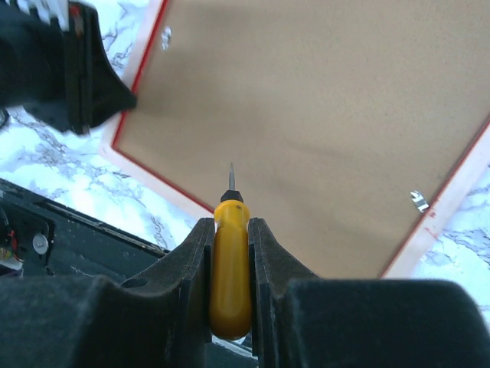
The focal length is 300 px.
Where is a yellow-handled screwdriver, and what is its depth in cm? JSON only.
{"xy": [230, 303], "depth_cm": 9.6}
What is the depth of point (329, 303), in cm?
3.2
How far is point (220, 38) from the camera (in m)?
0.292
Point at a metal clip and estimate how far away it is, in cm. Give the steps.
Pixel: (417, 198)
Endpoints: (412, 191), (425, 209)
Apparent size = sqrt((425 - 412)^2 + (209 - 191)^2) = 22 px
Real size: about 1.9 cm
Depth = focal length * real size / apparent size = 300 * 1.9 / 22 = 25.9 cm
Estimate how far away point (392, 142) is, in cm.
25.6
